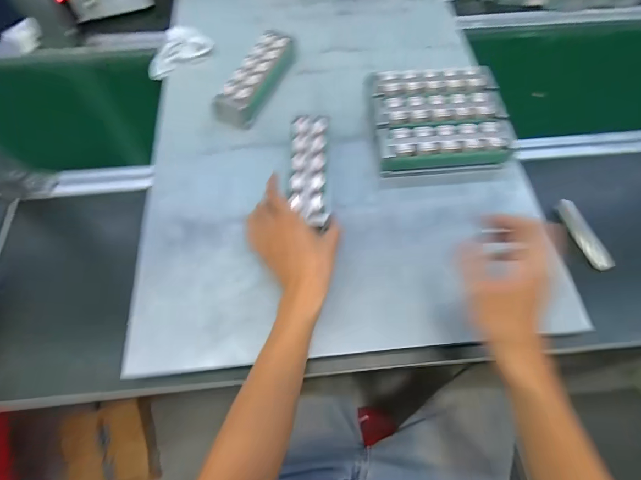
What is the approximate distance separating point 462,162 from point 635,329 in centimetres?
52.5

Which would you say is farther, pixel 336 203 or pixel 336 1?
pixel 336 1

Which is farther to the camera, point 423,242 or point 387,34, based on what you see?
point 387,34

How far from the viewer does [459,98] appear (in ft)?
1.737

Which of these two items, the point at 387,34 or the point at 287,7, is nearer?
the point at 387,34

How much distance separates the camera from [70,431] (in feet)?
3.006

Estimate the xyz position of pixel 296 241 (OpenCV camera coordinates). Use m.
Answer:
(-0.028, 0.002, 0.402)

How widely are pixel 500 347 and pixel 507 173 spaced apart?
11.78 inches

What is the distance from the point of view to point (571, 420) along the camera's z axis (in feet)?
1.030

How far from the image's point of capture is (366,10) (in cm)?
70.3

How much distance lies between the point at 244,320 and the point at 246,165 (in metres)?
0.235

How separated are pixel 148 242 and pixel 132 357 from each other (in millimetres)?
149

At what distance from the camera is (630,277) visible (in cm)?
66.3

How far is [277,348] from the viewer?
1.170ft

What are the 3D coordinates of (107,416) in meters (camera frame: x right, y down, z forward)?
(-0.589, 0.487, 0.956)

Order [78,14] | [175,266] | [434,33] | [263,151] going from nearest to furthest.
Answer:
[175,266] → [263,151] → [434,33] → [78,14]

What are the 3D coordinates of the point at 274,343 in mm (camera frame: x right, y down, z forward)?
(-48, 108, 361)

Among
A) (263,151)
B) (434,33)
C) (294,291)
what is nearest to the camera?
(294,291)

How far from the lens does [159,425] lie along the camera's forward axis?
1.097 meters

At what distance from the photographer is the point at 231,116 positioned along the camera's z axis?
1.803ft

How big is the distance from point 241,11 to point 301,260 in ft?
2.029

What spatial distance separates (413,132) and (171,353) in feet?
1.427

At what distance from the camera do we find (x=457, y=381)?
0.661m
